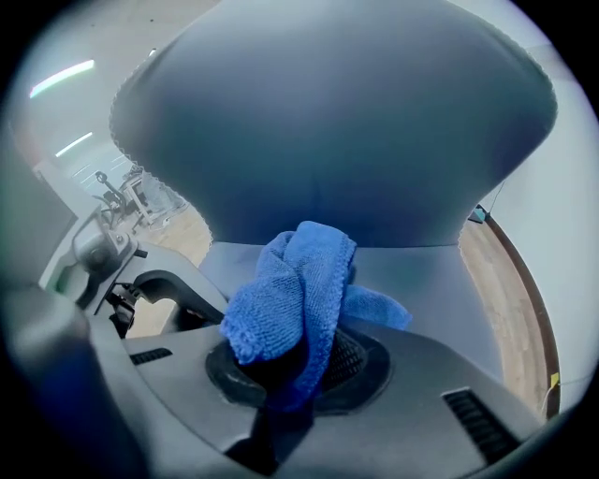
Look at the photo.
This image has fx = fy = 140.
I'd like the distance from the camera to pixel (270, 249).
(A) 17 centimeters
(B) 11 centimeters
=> B
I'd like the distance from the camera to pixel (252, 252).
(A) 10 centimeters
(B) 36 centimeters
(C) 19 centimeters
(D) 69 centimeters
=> C
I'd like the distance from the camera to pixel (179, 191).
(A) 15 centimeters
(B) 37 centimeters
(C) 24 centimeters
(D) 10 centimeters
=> A
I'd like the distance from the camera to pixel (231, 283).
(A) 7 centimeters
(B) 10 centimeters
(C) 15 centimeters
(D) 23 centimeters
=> C
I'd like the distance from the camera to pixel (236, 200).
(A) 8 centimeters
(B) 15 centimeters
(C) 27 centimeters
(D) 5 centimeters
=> B
